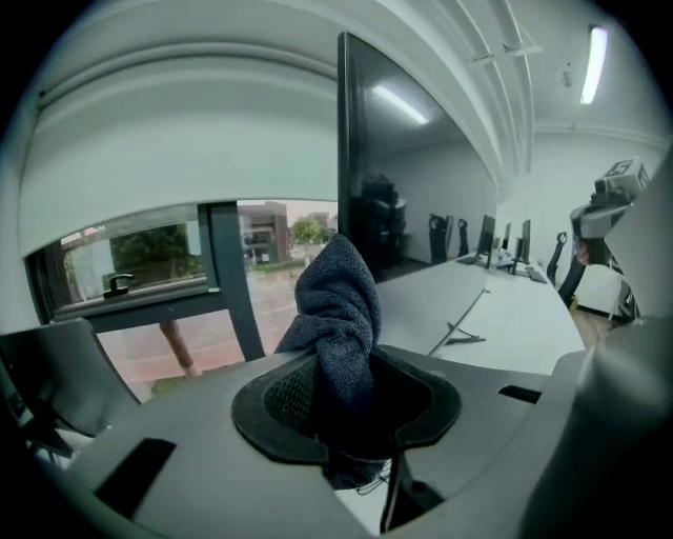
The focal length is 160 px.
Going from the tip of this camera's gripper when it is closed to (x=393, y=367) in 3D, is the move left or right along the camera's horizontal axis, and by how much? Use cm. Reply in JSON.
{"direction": "right", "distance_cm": 2.1}

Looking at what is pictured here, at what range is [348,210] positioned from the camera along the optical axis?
9.9 centimetres

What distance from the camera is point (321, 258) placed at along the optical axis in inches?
4.00

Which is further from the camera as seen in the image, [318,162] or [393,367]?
[318,162]

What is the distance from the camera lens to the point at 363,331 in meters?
0.10

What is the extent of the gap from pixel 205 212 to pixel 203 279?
0.20 metres

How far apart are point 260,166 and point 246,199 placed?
0.11 m

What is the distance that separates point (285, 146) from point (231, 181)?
0.20 meters

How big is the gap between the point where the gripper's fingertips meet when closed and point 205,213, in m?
0.52

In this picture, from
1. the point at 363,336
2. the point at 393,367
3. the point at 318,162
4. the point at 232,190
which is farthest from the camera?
the point at 318,162

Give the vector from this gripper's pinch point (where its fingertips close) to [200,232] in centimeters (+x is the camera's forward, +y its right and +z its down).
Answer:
(26.1, -41.9, -16.0)

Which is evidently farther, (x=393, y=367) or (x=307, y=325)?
(x=307, y=325)

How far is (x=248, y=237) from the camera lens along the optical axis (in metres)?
0.45

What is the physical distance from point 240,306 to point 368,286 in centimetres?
51.2

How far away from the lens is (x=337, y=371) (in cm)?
8.6

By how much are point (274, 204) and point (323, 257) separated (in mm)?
465

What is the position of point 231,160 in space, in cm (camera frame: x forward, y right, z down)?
(33.9, -30.1, -29.9)

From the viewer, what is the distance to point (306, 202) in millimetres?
514

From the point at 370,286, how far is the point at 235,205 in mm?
476

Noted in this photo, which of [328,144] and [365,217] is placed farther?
[328,144]

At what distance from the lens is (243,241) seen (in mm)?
441

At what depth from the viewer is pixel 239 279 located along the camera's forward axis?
0.45m

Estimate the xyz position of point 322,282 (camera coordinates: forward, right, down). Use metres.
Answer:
(0.102, -0.012, 0.009)

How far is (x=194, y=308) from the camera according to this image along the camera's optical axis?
15.47 inches

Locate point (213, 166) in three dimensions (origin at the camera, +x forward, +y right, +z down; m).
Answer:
(0.317, -0.341, -0.274)

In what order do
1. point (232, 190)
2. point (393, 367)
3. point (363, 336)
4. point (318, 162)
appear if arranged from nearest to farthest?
point (393, 367) → point (363, 336) → point (232, 190) → point (318, 162)

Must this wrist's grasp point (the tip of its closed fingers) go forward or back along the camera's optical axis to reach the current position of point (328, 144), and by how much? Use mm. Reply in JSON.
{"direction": "forward", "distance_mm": 374}
